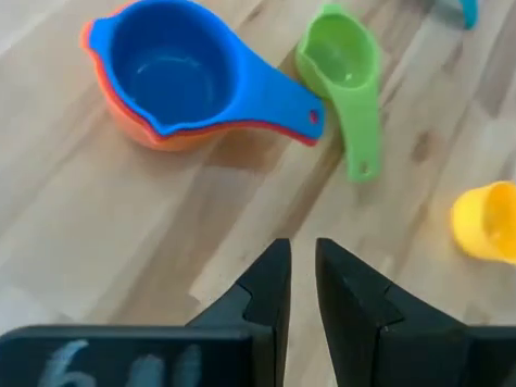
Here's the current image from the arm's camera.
With respect to the blue plastic measuring cup at (x=190, y=78), the fingertips show up on the right side of the frame.
With the blue plastic measuring cup at (x=190, y=78) as the reference, the yellow cup at (x=504, y=213) lies to the right in the picture.
The answer for where the yellow cup at (x=504, y=213) is vertically in the image relative to the blue plastic measuring cup at (x=190, y=78) is down.
